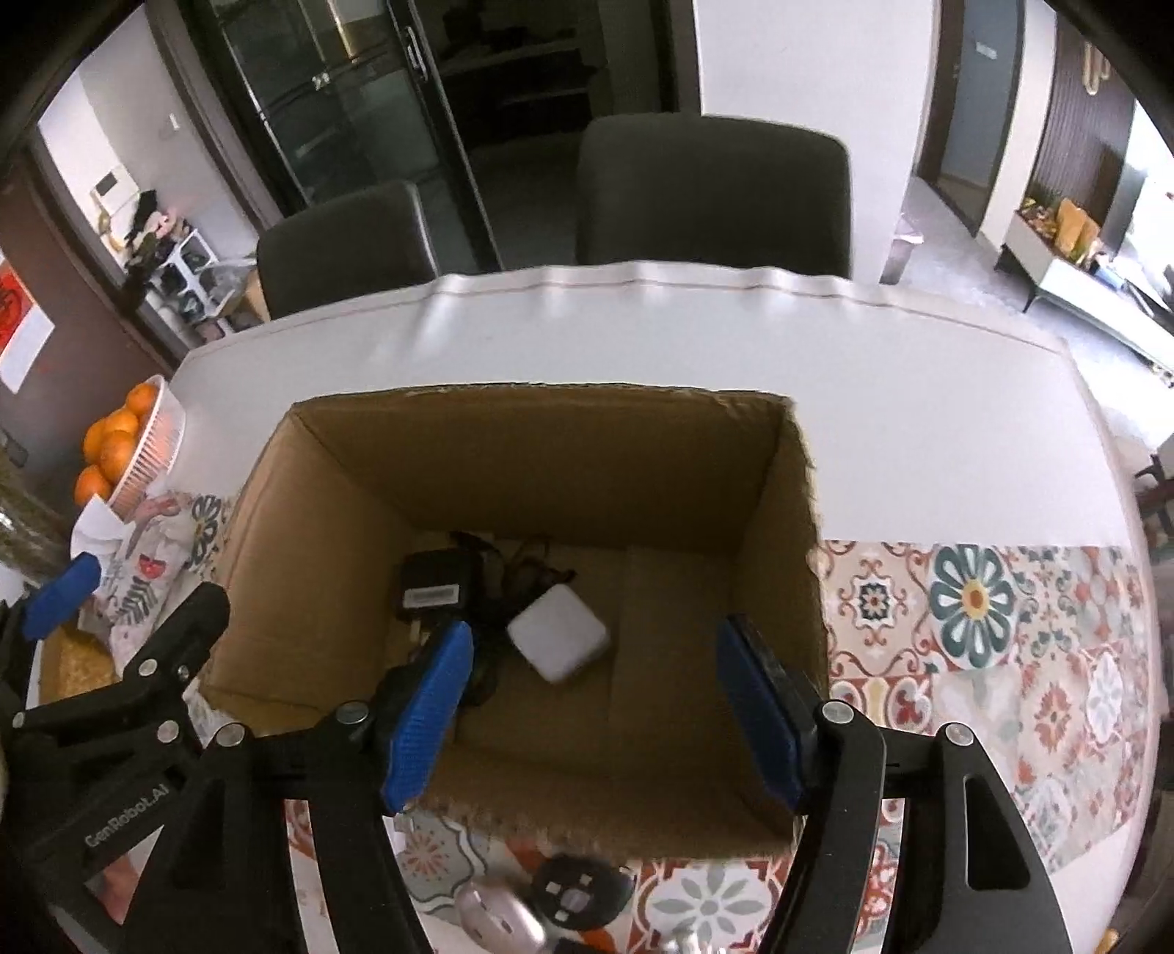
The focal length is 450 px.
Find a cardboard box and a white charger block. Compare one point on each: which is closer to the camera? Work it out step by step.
Cardboard box: pixel (674, 501), depth ≈ 21.6 cm
White charger block: pixel (556, 630), depth ≈ 23.9 cm
Comparison: 21.6 < 23.9
Answer: cardboard box
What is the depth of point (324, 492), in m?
0.220
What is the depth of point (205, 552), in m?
0.352
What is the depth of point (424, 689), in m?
0.083
